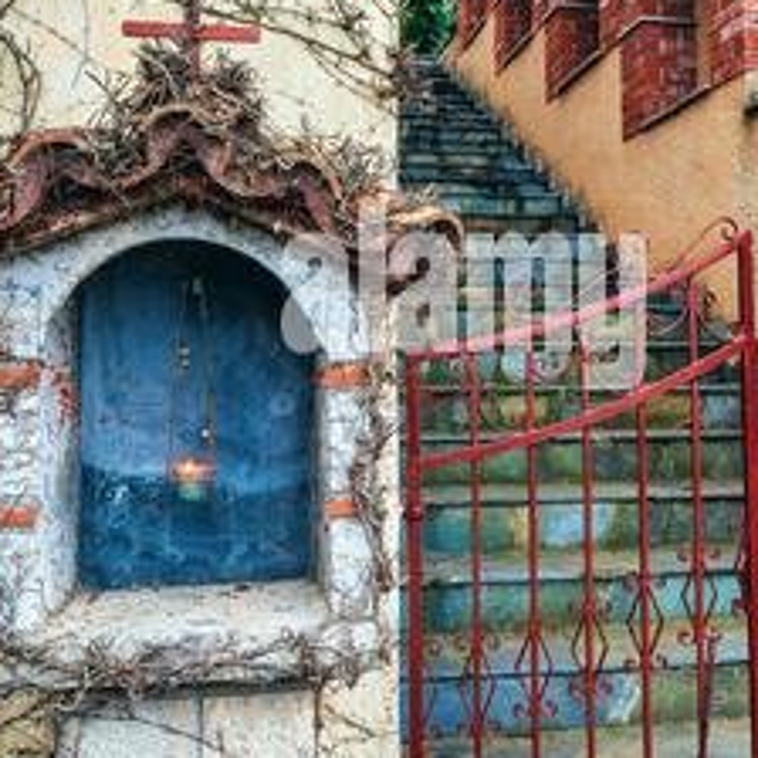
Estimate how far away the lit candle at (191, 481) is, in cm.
241.0
